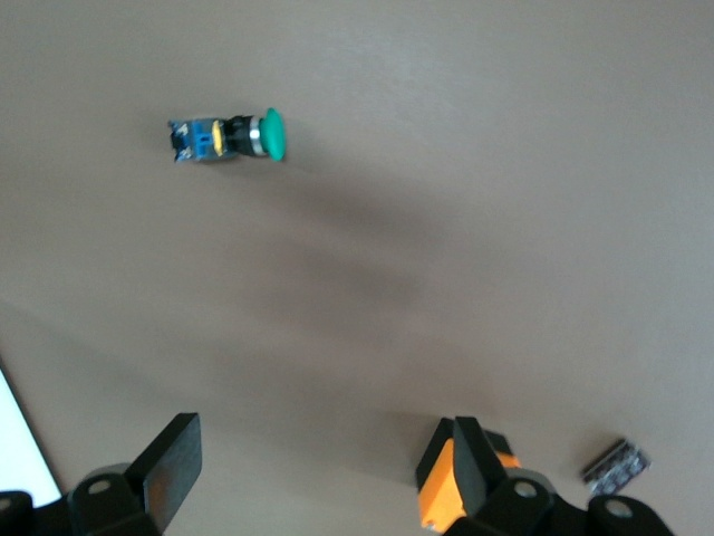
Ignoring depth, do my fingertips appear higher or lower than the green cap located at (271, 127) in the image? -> The fingertips are lower in the image.
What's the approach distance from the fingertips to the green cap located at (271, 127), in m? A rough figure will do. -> Approx. 0.16 meters.
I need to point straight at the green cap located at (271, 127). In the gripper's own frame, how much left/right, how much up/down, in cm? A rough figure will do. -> Move 5 centimeters to the left and 14 centimeters up.
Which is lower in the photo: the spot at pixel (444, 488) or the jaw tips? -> In the photo, the spot at pixel (444, 488) appears lower than the jaw tips.
